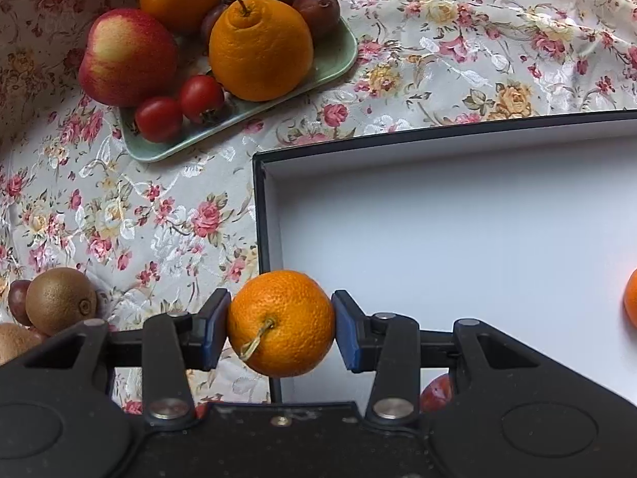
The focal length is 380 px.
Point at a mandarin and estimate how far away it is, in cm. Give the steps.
Pixel: (281, 323)
Edges: (275, 270), (287, 377)
Size in the image = √((287 − 275)² + (377 − 270)²) = 108 px
True size ≈ 3.5 cm
Depth = focal length × true size / size in the image = 380 × 3.5 / 108 = 12.3 cm
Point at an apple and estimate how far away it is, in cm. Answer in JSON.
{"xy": [127, 56], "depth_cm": 21.9}
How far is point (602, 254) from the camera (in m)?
0.18
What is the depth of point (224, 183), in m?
0.25
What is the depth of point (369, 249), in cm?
21.5
